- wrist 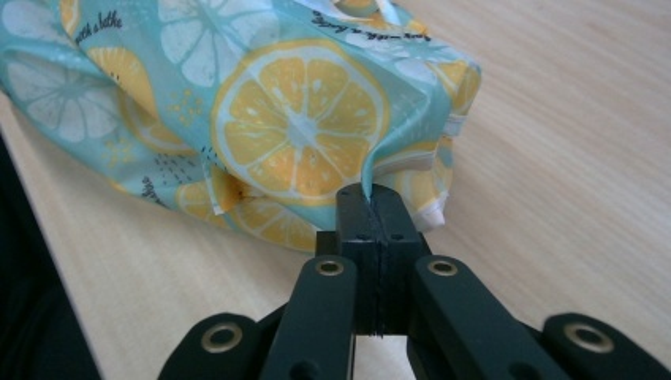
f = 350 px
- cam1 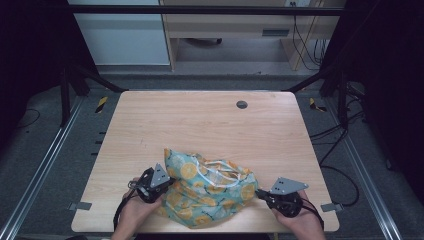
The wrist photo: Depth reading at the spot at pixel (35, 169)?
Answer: 0.175 m
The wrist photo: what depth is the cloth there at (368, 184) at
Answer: 0.104 m
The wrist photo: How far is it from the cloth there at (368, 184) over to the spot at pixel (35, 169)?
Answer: 0.178 m
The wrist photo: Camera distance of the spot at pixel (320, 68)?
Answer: 0.104 m
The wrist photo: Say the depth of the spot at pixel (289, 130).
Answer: 0.113 m
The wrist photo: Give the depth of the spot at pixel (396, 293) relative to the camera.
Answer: 0.079 m
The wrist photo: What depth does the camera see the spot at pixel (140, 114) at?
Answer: 0.150 m
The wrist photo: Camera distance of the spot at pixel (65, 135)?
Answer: 0.160 m
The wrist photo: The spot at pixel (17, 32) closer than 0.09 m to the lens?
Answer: No
